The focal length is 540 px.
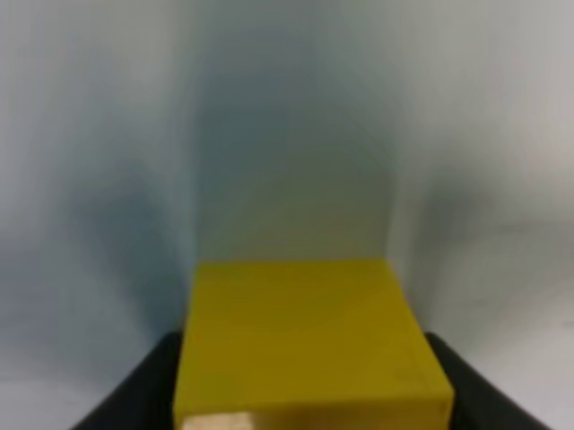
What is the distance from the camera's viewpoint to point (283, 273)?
10.8 cm

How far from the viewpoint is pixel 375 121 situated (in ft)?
0.315

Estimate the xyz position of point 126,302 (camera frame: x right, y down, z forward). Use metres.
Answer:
(-0.033, 0.017, 0.110)

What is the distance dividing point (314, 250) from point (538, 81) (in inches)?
2.00

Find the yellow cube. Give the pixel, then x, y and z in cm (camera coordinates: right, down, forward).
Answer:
(306, 346), at (0.2, 2.1, 9.1)

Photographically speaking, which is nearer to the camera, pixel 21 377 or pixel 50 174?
pixel 50 174

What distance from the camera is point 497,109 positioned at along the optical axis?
97mm

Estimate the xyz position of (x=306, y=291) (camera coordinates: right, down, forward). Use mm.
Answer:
(3, 14, 103)

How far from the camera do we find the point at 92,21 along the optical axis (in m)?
0.084

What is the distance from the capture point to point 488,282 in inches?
4.57

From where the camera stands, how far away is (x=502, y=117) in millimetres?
98

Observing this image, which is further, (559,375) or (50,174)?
(559,375)

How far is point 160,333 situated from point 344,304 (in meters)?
0.041

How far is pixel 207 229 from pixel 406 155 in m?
0.040

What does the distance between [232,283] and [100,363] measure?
3.7cm

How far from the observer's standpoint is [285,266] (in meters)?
0.109

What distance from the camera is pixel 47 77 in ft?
0.286
